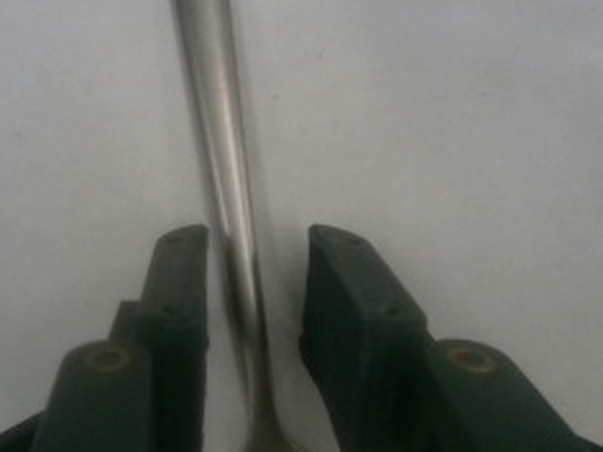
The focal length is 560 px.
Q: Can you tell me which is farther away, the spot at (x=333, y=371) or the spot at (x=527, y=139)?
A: The spot at (x=527, y=139).
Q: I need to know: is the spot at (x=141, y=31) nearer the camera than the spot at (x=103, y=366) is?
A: No.
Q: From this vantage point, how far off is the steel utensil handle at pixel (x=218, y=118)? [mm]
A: ~118 millimetres.
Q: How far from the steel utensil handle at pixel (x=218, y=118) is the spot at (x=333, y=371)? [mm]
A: ~61 millimetres.
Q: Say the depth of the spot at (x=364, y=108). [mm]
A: ~123 millimetres.
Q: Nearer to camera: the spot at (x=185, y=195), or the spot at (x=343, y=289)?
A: The spot at (x=343, y=289).
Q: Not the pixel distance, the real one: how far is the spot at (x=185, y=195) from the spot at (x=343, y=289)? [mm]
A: ~50 millimetres.
